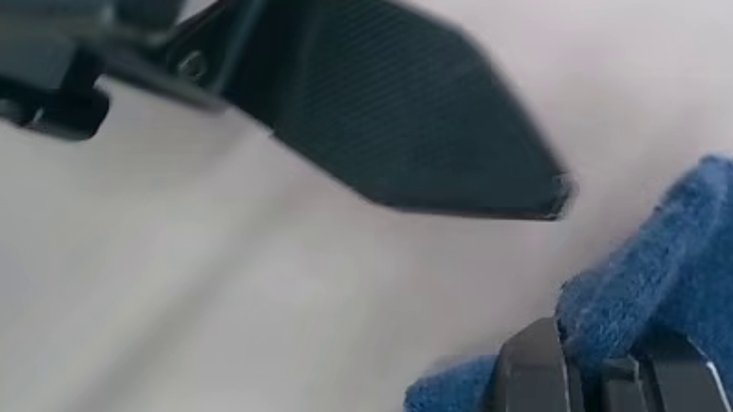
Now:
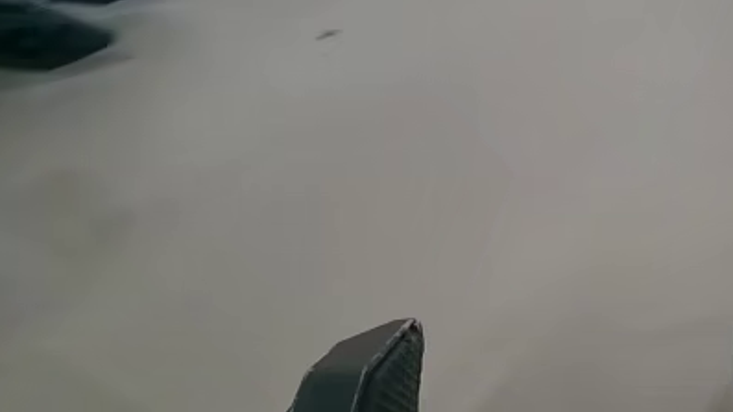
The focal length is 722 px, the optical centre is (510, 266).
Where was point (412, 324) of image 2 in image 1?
on the gripper
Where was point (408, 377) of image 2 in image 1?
on the gripper
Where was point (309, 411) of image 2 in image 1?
on the gripper
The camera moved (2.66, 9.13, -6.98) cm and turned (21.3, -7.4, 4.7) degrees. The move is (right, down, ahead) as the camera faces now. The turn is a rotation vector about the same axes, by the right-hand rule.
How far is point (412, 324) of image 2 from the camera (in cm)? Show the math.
In image 1: it moves with the camera, so can't triangulate
Estimated depth ≈ 9.4 cm
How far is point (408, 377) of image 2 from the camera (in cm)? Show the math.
In image 1: it moves with the camera, so can't triangulate
Estimated depth ≈ 8.8 cm
